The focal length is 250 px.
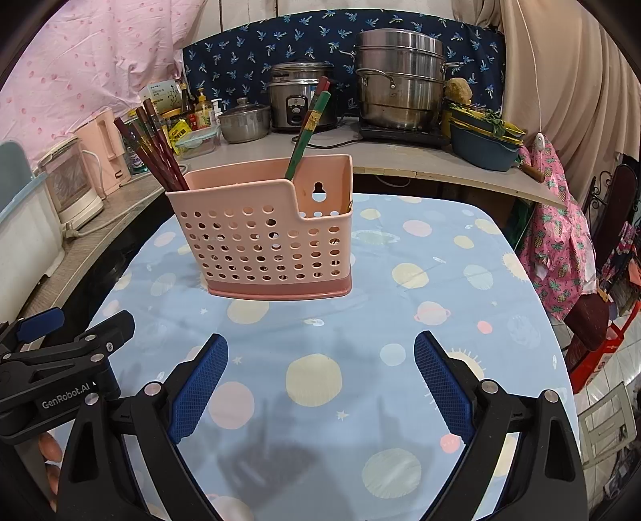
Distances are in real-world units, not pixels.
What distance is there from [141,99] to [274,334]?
3.728 feet

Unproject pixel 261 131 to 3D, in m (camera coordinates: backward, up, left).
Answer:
(-0.731, 0.468, 0.208)

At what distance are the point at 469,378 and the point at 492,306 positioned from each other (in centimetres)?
24.1

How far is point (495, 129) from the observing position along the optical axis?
42.7 centimetres

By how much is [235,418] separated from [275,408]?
4.0 cm

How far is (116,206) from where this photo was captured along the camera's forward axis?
41.1 cm

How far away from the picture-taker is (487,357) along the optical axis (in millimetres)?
208

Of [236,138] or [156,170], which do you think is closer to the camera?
[156,170]

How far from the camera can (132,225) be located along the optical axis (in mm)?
502

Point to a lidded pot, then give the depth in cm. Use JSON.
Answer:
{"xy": [244, 120], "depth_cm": 67.5}

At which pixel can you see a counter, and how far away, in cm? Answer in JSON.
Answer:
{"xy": [401, 156], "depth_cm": 55.9}

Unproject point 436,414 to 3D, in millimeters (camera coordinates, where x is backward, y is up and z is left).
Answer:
(-177, -129, -101)

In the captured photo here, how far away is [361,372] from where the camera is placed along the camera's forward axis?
0.216m

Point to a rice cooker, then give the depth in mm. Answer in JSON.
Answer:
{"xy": [299, 102], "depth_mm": 661}

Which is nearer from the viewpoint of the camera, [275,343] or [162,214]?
[275,343]

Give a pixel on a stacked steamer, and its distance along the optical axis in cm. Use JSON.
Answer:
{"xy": [401, 84], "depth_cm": 50.8}

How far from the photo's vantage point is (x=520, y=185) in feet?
1.593

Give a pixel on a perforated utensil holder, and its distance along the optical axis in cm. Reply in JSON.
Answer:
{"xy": [265, 241], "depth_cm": 23.4}

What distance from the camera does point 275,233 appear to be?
0.234m

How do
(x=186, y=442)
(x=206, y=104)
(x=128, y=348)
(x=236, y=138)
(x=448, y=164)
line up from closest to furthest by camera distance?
(x=186, y=442) → (x=128, y=348) → (x=448, y=164) → (x=236, y=138) → (x=206, y=104)

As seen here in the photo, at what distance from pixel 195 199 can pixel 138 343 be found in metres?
0.199

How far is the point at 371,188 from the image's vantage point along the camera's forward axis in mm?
548

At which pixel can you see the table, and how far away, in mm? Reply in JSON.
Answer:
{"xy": [461, 289], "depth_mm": 278}
